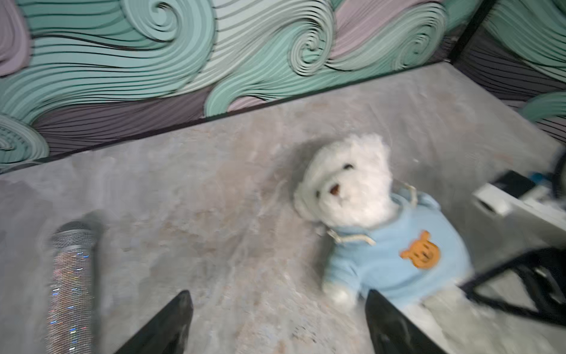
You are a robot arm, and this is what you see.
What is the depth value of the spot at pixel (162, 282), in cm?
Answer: about 29cm
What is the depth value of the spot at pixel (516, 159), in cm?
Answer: about 43cm
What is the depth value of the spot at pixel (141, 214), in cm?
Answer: about 34cm
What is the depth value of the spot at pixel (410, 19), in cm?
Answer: about 53cm
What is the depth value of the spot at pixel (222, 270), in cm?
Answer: about 30cm
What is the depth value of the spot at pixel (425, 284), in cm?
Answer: about 24cm
